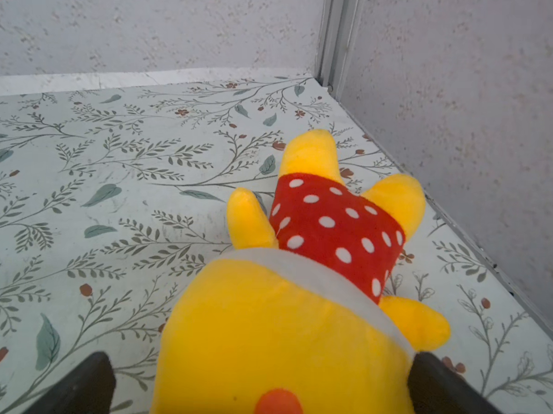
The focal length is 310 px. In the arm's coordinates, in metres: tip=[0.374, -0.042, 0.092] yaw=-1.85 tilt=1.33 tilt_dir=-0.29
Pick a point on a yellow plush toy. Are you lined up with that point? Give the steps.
Yellow plush toy: pixel (279, 356)
Where the gripper would land, going straight down: (264, 373)
Gap right in the picture ≈ 0.004 m
Gap up in the picture ≈ 0.003 m
Picture right, in the arm's axes = (cos(yaw), sin(yaw)) = (cos(-1.85), sin(-1.85)) = (-0.276, -0.961)
Picture up, in the arm's axes = (-sin(yaw), cos(yaw)) = (0.961, -0.276)
Move = gap right * picture right + gap up * picture up = 0.004 * (-0.276, -0.961) + 0.003 * (0.961, -0.276) = (0.002, -0.005) m
Goal = tip + move = (0.374, -0.042) + (0.002, -0.005) = (0.376, -0.047) m
Distance to move = sqrt(0.002^2 + (-0.005)^2) = 0.005 m
Lined up (within 0.02 m)? 0.005 < 0.02, so yes
